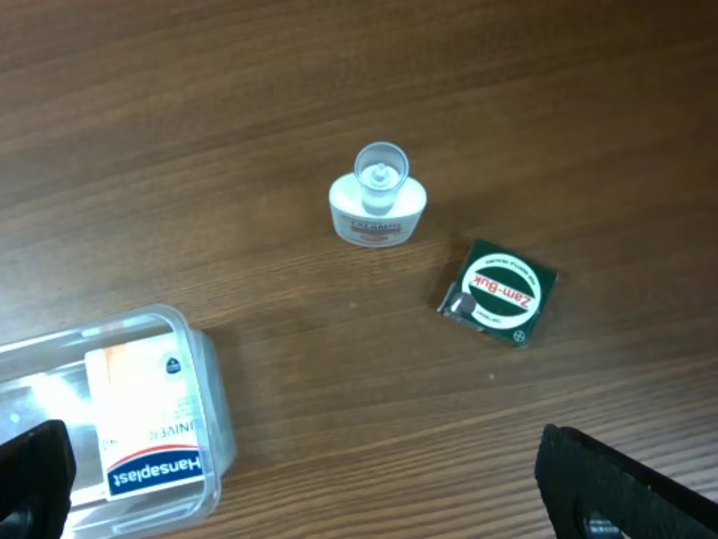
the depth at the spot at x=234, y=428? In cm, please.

37.8

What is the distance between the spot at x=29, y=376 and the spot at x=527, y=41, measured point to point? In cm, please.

52.0

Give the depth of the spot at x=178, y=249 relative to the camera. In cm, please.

40.5

